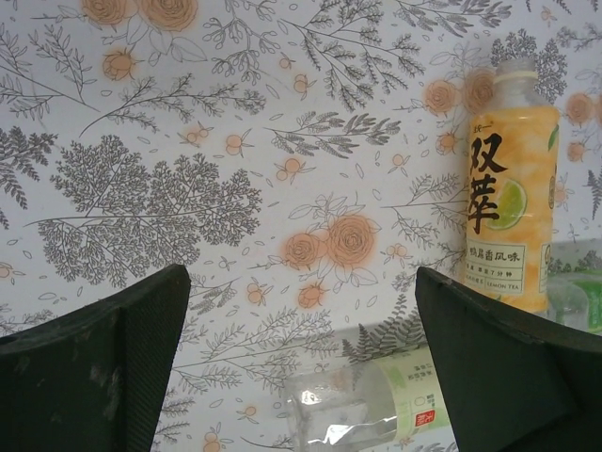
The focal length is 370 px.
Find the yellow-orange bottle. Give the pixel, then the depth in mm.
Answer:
[508,187], 272 mm

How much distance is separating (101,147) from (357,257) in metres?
0.212

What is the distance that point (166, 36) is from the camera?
256 mm

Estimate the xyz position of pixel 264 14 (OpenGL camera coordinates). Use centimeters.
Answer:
(-2.4, 15.6, -26.9)

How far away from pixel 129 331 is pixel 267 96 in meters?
0.221

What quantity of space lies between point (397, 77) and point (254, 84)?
0.117 meters

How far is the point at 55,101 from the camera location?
0.807 ft

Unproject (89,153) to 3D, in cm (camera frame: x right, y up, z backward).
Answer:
(-14.5, 5.1, -25.5)

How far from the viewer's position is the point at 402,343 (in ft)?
1.079

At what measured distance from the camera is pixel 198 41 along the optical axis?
26.2 cm

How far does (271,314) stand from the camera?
0.978 feet

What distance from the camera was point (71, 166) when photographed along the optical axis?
0.830ft

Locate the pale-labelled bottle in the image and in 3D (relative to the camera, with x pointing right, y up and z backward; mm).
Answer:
(376,400), at (60, -131, -276)

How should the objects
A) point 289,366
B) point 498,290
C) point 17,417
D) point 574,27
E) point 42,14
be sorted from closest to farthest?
1. point 17,417
2. point 42,14
3. point 498,290
4. point 289,366
5. point 574,27

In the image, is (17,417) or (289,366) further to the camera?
(289,366)

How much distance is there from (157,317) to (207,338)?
185mm

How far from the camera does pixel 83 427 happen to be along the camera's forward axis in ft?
0.256

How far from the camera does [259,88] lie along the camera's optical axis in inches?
10.82

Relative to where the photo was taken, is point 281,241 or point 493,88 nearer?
point 281,241
